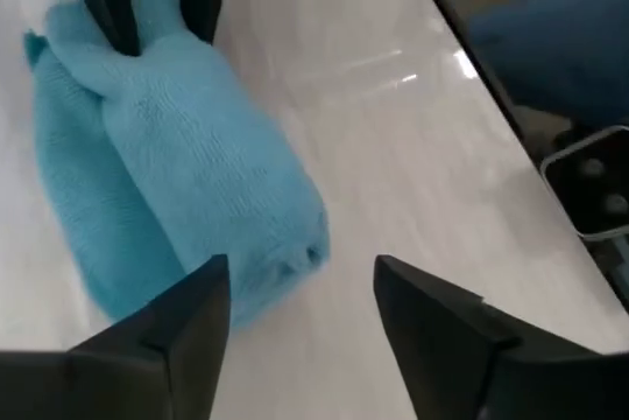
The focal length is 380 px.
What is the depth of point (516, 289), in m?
0.176
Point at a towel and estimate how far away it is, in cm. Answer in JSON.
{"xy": [195, 190], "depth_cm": 12.9}
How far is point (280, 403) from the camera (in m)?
0.146
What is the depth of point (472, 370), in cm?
6.4
